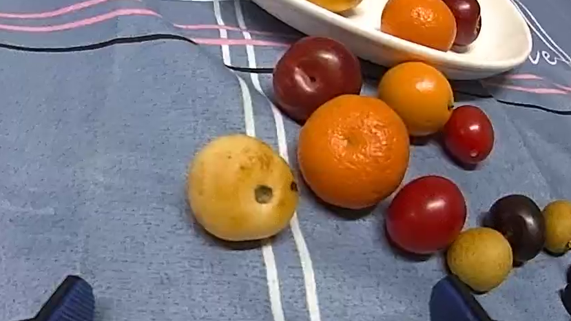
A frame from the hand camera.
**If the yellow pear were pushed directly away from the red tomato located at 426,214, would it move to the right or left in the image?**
left

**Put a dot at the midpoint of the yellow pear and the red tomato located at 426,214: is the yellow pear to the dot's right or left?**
left

